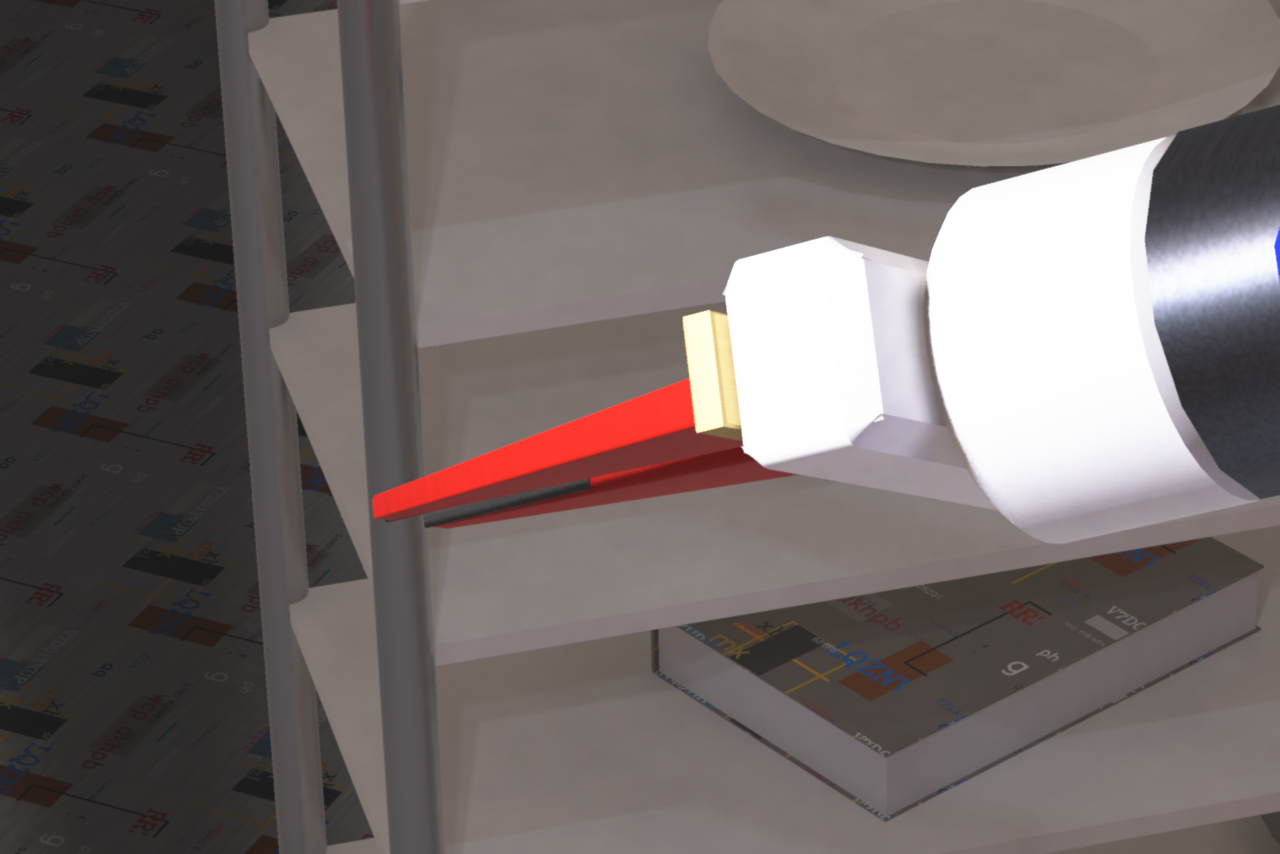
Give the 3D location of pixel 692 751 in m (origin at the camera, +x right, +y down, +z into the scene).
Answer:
(0.021, 0.131, 1.951)

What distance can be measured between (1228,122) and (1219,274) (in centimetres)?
3.2

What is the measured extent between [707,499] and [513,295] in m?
0.169

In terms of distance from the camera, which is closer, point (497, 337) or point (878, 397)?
point (878, 397)

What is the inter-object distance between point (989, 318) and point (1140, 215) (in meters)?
0.029

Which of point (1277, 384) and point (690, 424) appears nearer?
point (1277, 384)

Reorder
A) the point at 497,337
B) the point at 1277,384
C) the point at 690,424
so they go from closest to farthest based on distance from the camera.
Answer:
the point at 1277,384
the point at 690,424
the point at 497,337

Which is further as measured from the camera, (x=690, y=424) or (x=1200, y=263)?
(x=690, y=424)

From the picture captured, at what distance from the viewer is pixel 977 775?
6.337 ft

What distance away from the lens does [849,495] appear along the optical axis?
186.1cm

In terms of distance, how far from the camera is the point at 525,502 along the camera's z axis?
0.851 metres

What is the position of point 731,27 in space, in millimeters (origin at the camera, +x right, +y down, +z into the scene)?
(35, -154, 1873)

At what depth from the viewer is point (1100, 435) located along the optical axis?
75.7 centimetres

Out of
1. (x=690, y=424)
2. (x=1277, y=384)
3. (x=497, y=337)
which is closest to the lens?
(x=1277, y=384)

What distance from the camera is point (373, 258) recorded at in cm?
168.1

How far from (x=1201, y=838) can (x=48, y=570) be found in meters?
0.753

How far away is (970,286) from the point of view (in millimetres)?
766

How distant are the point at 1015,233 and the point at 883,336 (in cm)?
2.7

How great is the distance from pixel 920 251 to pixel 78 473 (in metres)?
1.038

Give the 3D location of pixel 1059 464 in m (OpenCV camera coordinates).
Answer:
(0.066, 0.006, 0.763)

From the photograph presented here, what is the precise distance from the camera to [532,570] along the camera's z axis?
1.820 m

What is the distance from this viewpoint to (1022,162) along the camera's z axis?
1.765 metres

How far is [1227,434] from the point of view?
74.9 centimetres
